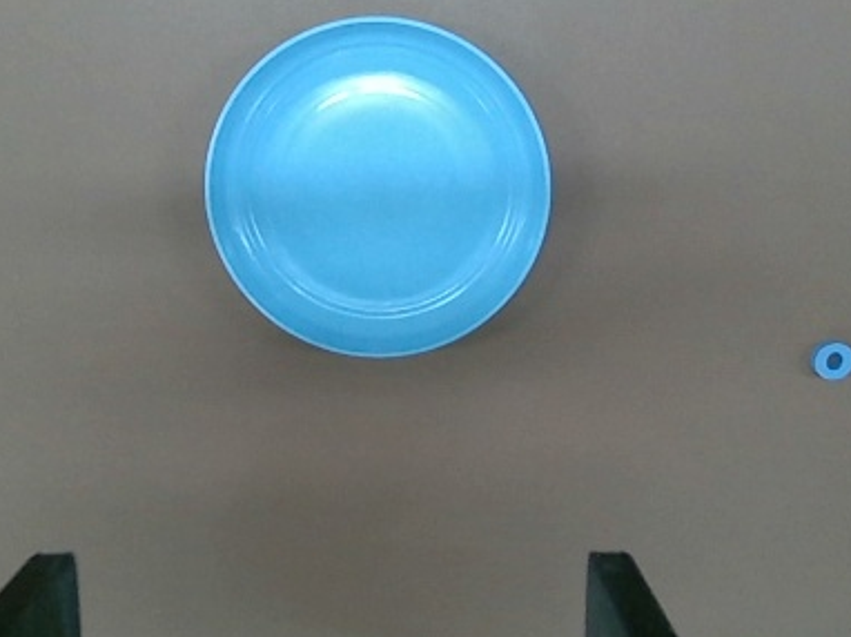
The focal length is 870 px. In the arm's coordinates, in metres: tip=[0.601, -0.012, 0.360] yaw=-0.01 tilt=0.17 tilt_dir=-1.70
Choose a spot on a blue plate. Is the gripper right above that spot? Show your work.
Blue plate: pixel (377, 190)
Spot straight below the gripper: (384, 196)
Offset right in the picture ≈ -0.004 m
Offset up in the picture ≈ 0.003 m
Picture right, in the arm's axes = (cos(yaw), sin(yaw)) = (cos(-0.01), sin(-0.01)) = (1.000, -0.010)
Picture up, in the arm's axes = (-sin(yaw), cos(yaw)) = (0.010, 1.000)
Move = offset right · picture right + offset up · picture up = -0.004 · (1.000, -0.010) + 0.003 · (0.010, 1.000) = (-0.004, 0.003) m
New position = tip + move = (0.601, -0.012) + (-0.004, 0.003) = (0.597, -0.009) m
Distance to move = √((-0.004)² + 0.003²) = 0.005 m
Lined up (within 0.02 m)? 0.005 < 0.02, so yes
